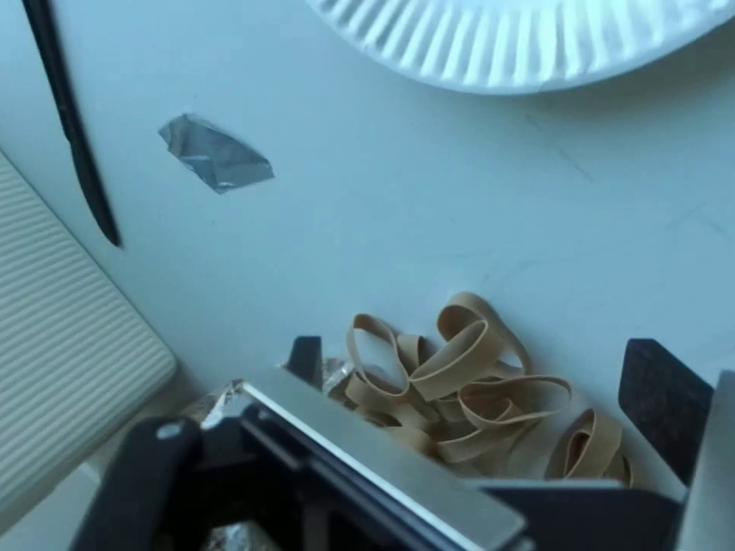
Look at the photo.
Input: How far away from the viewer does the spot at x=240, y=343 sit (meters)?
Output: Somewhere near 0.384 meters.
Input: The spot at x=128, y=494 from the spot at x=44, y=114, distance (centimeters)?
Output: Just about 36.6 centimeters.
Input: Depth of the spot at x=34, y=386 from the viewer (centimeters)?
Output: It's roughly 35.4 centimeters from the lens.
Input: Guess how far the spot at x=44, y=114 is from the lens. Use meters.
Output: 0.373 meters or so.
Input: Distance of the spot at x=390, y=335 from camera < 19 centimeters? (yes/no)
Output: No
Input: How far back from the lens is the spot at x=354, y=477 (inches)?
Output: Around 3.4 inches.
